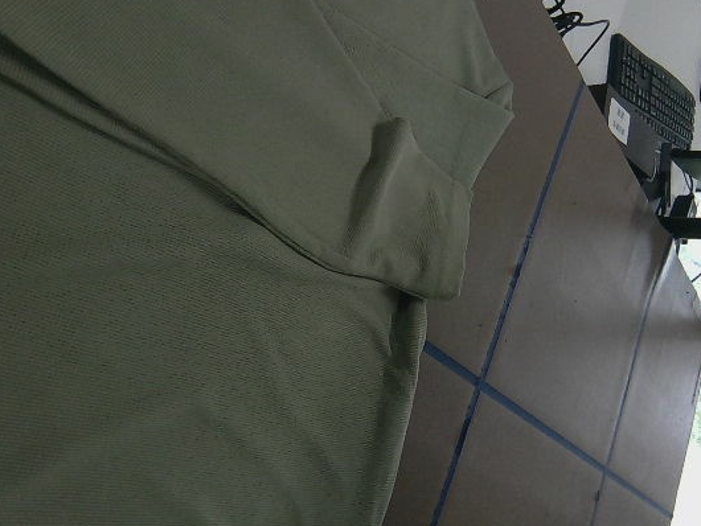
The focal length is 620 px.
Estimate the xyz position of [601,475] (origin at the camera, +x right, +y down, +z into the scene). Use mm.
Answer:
(367, 311, 891)

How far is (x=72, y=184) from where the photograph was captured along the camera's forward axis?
0.327m

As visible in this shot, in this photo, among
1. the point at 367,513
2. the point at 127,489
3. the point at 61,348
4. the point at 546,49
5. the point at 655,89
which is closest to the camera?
the point at 61,348

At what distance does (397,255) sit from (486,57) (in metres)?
0.229

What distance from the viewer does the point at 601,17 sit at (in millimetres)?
991

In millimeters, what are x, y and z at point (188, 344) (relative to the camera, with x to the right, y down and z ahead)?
(-99, 50, 383)

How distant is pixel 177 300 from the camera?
1.231 feet

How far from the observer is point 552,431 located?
0.762m

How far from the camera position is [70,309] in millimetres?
332

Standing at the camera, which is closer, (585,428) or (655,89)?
(585,428)

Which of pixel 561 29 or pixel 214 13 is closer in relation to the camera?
pixel 214 13

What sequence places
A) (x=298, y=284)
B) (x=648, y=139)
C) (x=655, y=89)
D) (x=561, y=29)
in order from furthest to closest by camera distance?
1. (x=655, y=89)
2. (x=648, y=139)
3. (x=561, y=29)
4. (x=298, y=284)

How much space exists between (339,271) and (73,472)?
0.218 metres

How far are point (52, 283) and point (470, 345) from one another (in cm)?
40.7

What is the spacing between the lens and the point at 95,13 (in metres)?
0.326

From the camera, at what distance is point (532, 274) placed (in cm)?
69.4

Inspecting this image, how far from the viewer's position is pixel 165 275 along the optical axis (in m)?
0.368

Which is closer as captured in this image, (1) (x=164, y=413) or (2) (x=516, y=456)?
(1) (x=164, y=413)

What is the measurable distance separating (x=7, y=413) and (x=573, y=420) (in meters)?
0.688

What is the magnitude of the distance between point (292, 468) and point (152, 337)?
0.522ft

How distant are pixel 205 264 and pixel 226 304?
0.102ft

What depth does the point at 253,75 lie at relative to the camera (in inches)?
15.69

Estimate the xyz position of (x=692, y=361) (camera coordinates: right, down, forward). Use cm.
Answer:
(66.9, 19.3, 118.0)
